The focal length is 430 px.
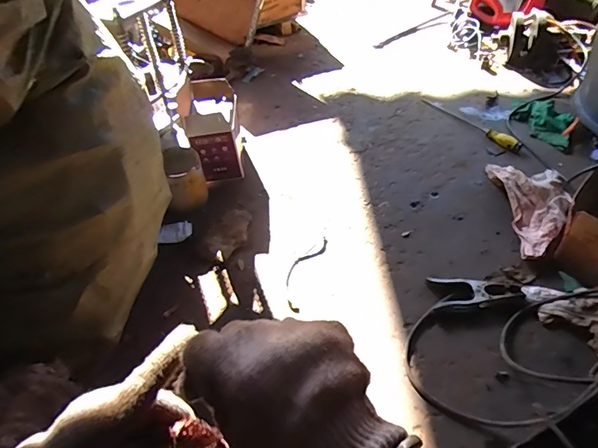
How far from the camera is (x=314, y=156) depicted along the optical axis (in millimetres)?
1370

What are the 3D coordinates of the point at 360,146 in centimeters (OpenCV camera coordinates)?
(19.8, -24.9, 138.1)

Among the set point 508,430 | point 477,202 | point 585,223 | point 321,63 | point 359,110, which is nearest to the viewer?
point 508,430

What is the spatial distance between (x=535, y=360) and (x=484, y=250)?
28.1cm

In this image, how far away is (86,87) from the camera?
30.18 inches

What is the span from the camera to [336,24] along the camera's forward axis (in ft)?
6.51

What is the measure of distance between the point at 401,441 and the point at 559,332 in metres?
0.79

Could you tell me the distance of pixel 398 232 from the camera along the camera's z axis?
1.11 m

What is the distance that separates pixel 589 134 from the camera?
1253 millimetres

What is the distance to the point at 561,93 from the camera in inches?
55.88

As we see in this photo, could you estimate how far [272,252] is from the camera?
1107 mm

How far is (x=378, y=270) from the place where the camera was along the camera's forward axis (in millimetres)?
1029

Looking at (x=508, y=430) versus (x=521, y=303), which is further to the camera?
(x=521, y=303)

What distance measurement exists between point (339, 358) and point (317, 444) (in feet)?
0.16

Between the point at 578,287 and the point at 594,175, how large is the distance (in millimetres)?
240

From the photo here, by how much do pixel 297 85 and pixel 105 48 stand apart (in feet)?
3.28

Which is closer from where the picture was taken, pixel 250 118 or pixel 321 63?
pixel 250 118

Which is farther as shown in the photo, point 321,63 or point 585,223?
point 321,63

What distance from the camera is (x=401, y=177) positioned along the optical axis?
49.27 inches

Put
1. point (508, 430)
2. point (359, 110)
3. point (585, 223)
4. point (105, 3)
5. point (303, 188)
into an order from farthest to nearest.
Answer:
point (359, 110) → point (303, 188) → point (105, 3) → point (585, 223) → point (508, 430)

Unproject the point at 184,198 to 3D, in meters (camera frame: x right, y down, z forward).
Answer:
(-0.333, -0.075, 1.248)

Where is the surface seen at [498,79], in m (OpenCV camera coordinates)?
(0.716, -0.518, 1.547)

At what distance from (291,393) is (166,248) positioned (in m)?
0.95
